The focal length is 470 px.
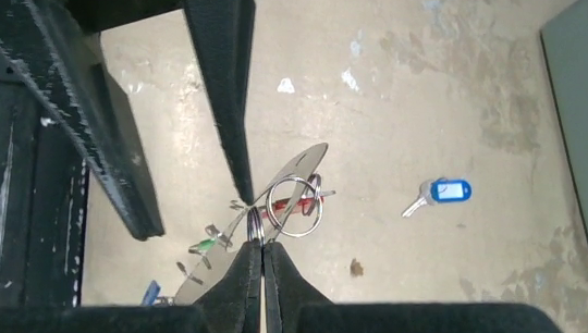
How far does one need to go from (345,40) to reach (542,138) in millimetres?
260

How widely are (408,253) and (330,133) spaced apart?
0.143 m

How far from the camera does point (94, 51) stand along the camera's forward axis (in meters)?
0.145

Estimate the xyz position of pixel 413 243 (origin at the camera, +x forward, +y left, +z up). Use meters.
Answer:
(0.486, -0.119, -0.077)

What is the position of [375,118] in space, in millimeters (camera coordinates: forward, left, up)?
(496, -84, 51)

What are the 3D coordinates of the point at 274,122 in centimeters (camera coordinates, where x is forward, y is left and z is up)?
(46.2, 1.9, 4.3)

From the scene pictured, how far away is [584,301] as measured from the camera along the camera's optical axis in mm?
537

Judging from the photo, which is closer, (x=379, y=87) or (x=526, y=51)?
(x=379, y=87)

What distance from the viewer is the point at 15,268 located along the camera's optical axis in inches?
14.59

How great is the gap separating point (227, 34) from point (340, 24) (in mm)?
404

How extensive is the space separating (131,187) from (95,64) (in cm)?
3.9

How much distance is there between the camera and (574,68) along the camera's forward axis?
0.535 metres

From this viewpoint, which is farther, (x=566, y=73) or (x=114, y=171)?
(x=566, y=73)

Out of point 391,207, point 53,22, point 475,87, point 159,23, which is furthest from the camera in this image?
point 475,87

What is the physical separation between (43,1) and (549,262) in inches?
22.05

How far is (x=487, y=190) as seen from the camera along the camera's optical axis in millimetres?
523

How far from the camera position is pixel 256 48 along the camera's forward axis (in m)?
0.468

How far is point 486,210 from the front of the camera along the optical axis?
518 millimetres

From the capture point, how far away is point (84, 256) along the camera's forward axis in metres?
0.393

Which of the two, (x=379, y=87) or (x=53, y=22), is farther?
(x=379, y=87)

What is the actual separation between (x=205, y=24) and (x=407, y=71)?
0.430 meters

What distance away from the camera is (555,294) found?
0.528m

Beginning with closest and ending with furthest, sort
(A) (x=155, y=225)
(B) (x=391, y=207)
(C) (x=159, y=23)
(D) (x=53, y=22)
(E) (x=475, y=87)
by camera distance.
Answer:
(D) (x=53, y=22) < (A) (x=155, y=225) < (C) (x=159, y=23) < (B) (x=391, y=207) < (E) (x=475, y=87)
